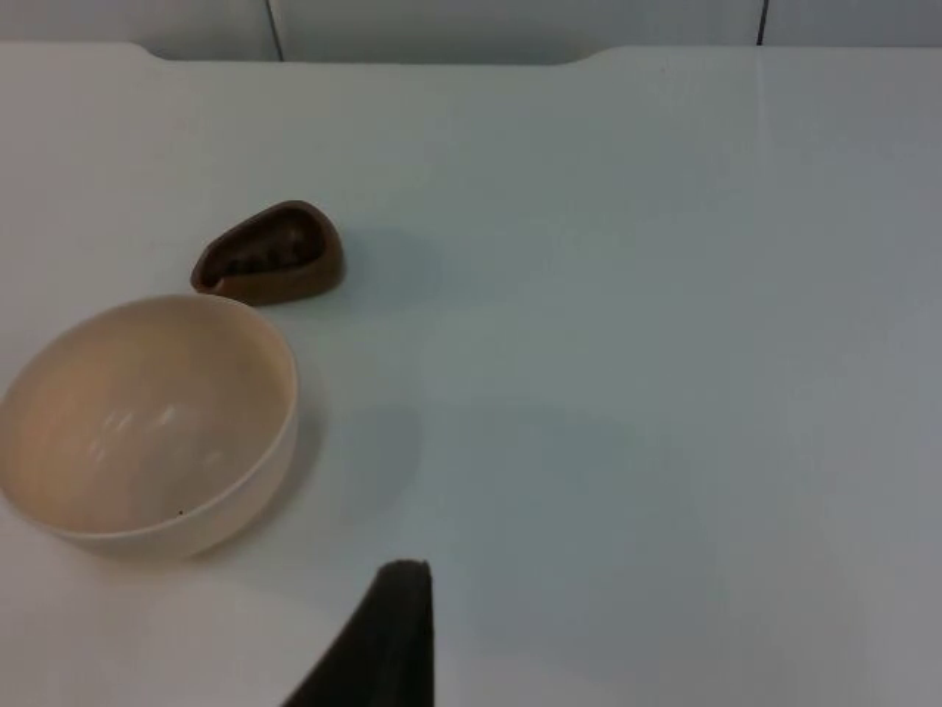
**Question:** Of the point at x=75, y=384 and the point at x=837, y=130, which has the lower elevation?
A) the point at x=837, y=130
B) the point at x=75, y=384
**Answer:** A

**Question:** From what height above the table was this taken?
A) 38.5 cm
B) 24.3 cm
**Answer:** A

